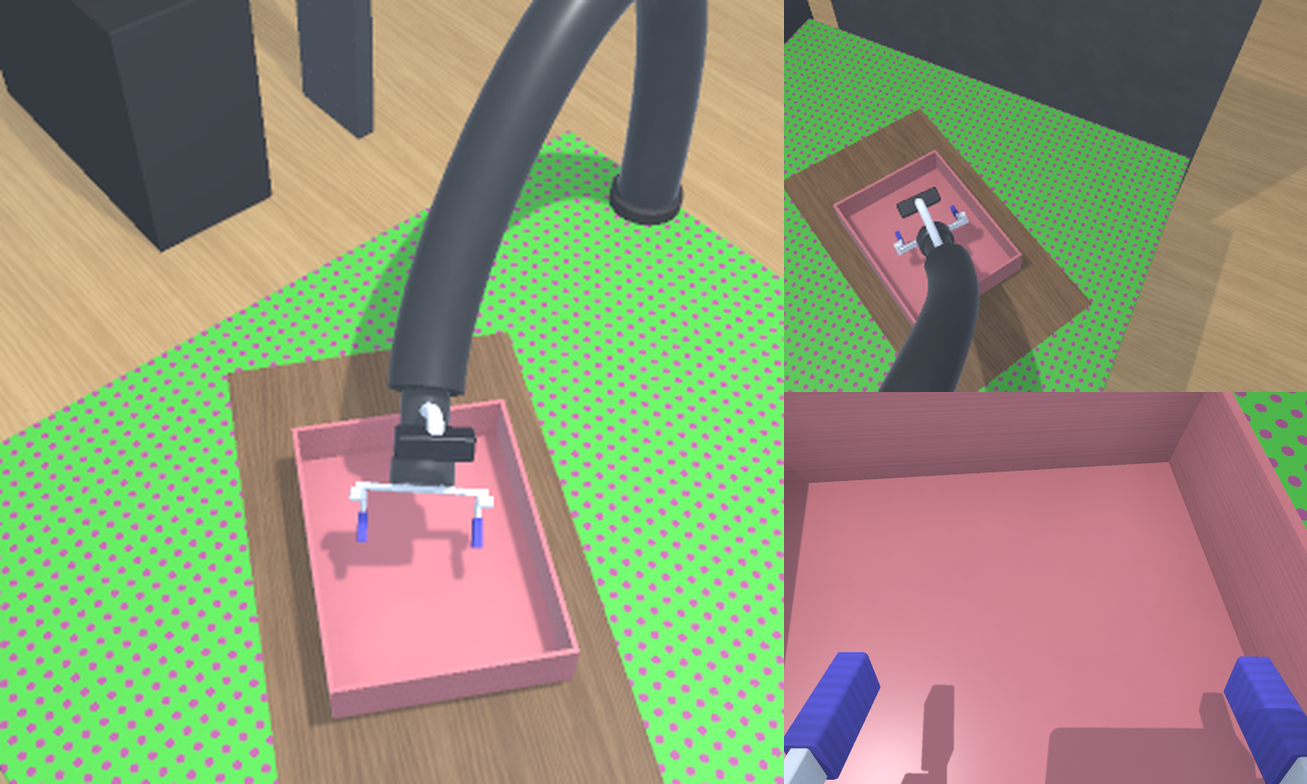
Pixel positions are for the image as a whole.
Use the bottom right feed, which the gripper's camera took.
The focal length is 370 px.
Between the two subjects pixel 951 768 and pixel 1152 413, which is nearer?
pixel 951 768

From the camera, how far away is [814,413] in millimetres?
154

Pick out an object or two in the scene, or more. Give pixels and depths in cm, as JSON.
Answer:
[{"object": "bin", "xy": [1033, 584], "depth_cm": 17.3}]

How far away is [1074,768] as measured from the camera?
141mm

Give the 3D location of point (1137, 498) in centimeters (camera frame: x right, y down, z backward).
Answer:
(5.0, -4.8, -20.2)

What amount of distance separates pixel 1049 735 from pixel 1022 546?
0.285ft

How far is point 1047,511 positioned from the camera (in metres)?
0.193

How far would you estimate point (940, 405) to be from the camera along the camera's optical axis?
0.160 m

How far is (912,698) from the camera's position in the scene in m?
0.146

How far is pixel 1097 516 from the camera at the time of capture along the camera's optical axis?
0.194 metres

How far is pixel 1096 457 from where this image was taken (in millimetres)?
203

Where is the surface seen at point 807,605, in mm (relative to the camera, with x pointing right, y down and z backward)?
(-102, 7, -159)

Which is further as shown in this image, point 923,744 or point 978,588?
point 978,588

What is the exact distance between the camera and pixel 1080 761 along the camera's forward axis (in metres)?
0.142

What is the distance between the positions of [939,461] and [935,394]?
0.037 metres

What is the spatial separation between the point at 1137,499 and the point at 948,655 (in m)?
0.126

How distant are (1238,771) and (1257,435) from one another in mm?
200

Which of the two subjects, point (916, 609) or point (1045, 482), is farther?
point (1045, 482)
